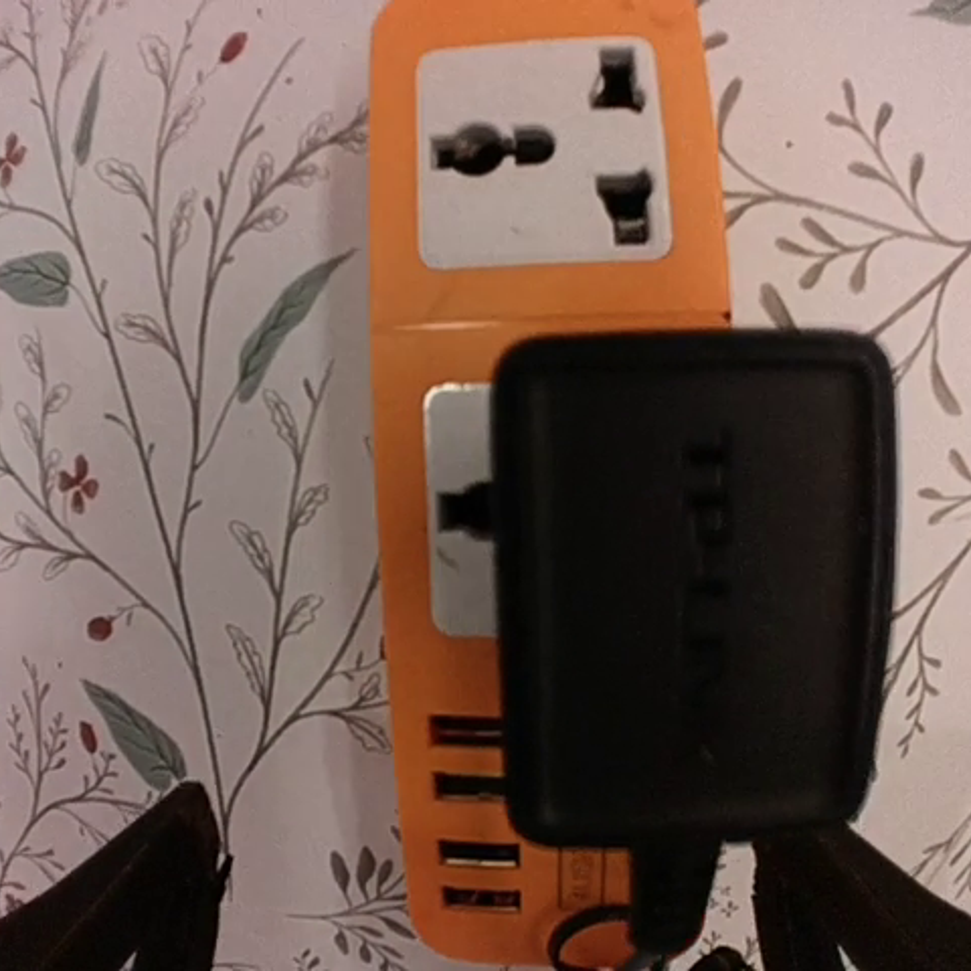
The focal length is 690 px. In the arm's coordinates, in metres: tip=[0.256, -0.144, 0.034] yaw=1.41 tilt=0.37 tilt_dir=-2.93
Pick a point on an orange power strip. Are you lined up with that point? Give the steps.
Orange power strip: pixel (488, 895)
Where the gripper would land: (489, 828)
Gap right in the picture ≈ 0.000 m
Gap up in the picture ≈ -0.013 m
Picture right, in the arm's axes = (cos(yaw), sin(yaw)) = (cos(1.41), sin(1.41)) = (0.160, 0.987)
Picture up, in the arm's axes = (-sin(yaw), cos(yaw)) = (-0.987, 0.160)
Move = gap right * picture right + gap up * picture up = 0.000 * (0.160, 0.987) + (-0.013) * (-0.987, 0.160) = (0.013, -0.002) m
Target = tip + move = (0.256, -0.144) + (0.013, -0.002) = (0.269, -0.146) m
Length of the move = sqrt(0.013^2 + (-0.002)^2) = 0.013 m
Lined up (within 0.02 m)? 0.013 < 0.02, so yes
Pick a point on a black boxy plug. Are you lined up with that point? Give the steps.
Black boxy plug: pixel (696, 490)
Where the gripper would land: (489, 828)
Gap right in the picture ≈ 0.021 m
Gap up in the picture ≈ 0.055 m
Picture right, in the arm's axes = (cos(yaw), sin(yaw)) = (cos(1.41), sin(1.41)) = (0.160, 0.987)
Picture up, in the arm's axes = (-sin(yaw), cos(yaw)) = (-0.987, 0.160)
Move = gap right * picture right + gap up * picture up = 0.021 * (0.160, 0.987) + 0.055 * (-0.987, 0.160) = (-0.051, 0.030) m
Target = tip + move = (0.256, -0.144) + (-0.051, 0.030) = (0.205, -0.114) m
Length of the move = sqrt((-0.051)^2 + 0.030^2) = 0.059 m
Lined up (within 0.02 m)? 0.059 >= 0.02, so no
